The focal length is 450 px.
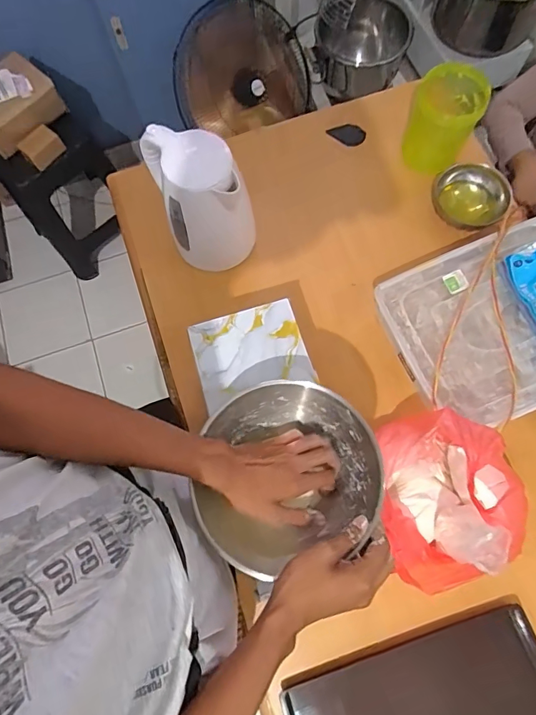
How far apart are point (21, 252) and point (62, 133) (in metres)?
0.525

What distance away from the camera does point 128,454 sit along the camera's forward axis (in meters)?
0.439

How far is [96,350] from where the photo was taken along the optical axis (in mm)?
1587

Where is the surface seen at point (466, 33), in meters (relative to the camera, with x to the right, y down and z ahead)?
(0.670, -1.094, 1.504)

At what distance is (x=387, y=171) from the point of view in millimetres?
863

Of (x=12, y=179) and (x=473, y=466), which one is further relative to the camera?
(x=12, y=179)

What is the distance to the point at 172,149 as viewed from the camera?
649mm

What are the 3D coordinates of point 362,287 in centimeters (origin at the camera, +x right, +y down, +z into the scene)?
(17.7, -13.1, 83.2)

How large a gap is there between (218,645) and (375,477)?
9.51 inches

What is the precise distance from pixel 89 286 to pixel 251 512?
1408 mm

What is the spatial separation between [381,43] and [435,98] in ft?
2.953

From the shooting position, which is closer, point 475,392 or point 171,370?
point 475,392

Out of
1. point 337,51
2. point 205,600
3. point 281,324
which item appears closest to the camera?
point 205,600

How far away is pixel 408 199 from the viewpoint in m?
0.847

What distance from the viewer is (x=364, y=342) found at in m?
0.844

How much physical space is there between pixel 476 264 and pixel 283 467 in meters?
0.510

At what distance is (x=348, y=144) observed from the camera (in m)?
0.889

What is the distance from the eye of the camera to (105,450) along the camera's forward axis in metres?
0.426

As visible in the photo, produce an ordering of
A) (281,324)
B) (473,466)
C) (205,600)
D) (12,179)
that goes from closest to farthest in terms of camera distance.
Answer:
(205,600)
(473,466)
(281,324)
(12,179)

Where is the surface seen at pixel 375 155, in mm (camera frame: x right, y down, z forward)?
(212, -398, 876)

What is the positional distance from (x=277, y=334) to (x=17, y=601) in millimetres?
458

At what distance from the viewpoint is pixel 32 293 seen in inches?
65.20

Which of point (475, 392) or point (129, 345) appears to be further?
point (129, 345)
